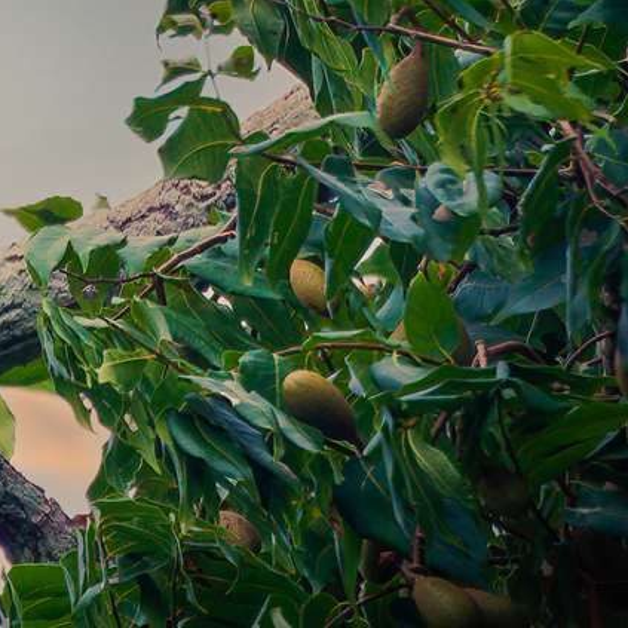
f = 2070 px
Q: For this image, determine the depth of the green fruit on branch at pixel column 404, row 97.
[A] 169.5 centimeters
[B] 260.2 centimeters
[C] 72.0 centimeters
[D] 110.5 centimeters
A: [D]
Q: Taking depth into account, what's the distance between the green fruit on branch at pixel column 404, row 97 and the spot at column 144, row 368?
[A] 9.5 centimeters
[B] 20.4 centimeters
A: [B]
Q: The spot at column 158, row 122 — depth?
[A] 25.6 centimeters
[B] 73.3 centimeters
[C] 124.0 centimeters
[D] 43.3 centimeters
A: [C]
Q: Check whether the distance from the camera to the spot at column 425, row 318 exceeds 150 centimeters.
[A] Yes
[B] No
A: [B]
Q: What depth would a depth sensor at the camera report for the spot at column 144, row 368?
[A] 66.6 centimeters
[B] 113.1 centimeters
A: [B]
